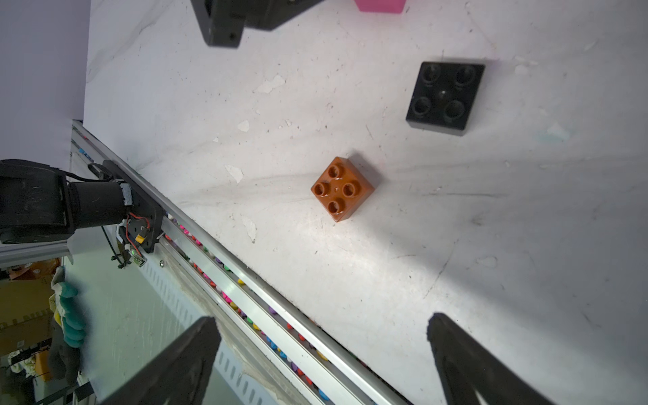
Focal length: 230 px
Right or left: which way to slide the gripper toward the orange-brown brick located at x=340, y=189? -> Right.
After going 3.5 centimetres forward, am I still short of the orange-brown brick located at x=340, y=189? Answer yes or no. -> Yes.
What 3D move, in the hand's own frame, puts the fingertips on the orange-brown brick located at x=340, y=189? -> 1.3 centimetres to the right; 2.2 centimetres up; 8.2 centimetres forward.
